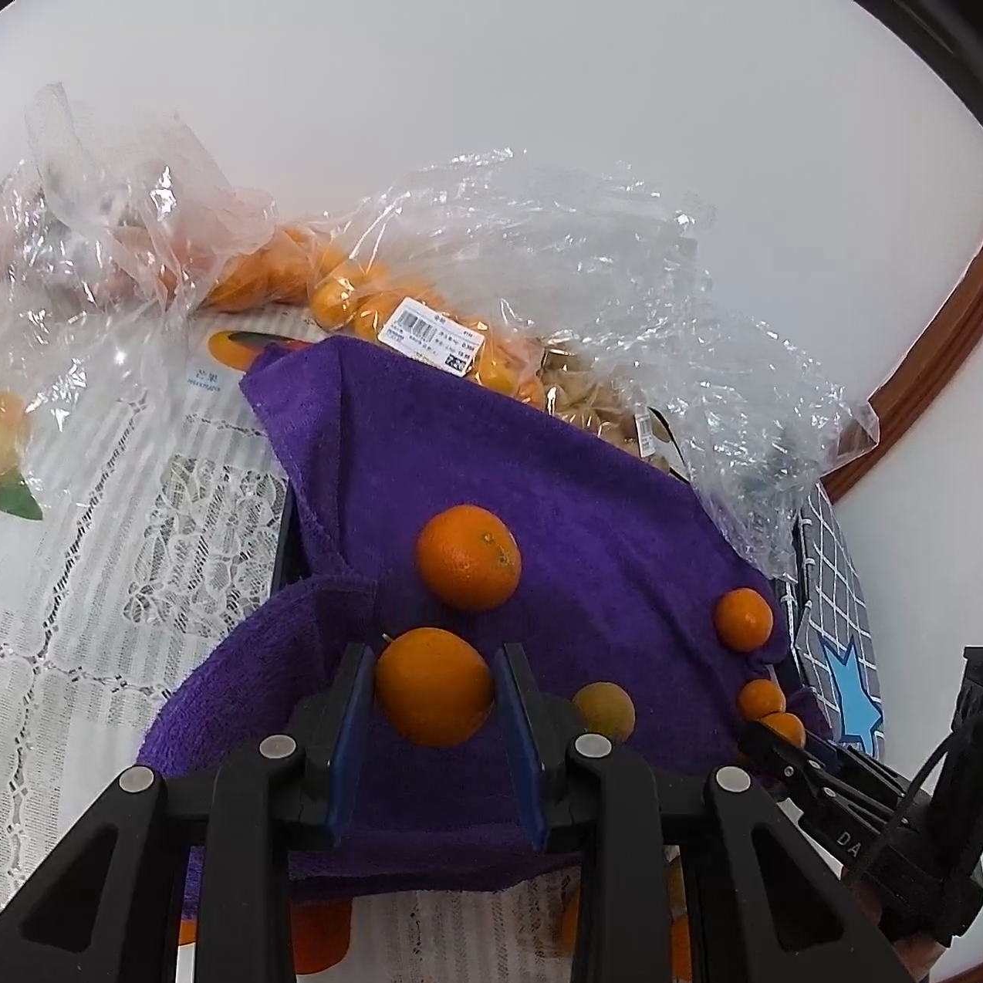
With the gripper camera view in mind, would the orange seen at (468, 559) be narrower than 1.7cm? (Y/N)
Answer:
N
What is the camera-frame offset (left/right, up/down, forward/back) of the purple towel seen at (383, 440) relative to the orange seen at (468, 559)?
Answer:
3.6cm left, 5.2cm up and 5.0cm forward
